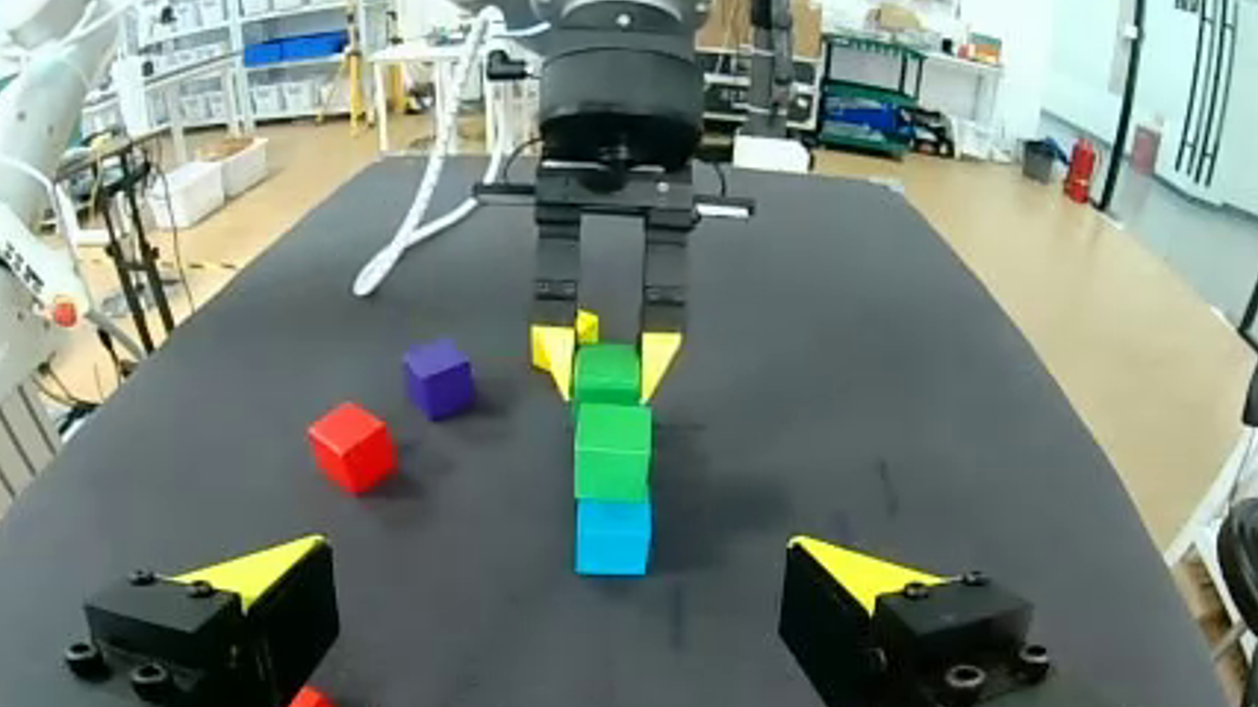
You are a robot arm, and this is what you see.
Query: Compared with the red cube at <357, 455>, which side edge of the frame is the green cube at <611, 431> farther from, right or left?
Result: Left
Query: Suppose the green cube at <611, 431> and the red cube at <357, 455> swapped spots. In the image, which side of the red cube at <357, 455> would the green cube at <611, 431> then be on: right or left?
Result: Left
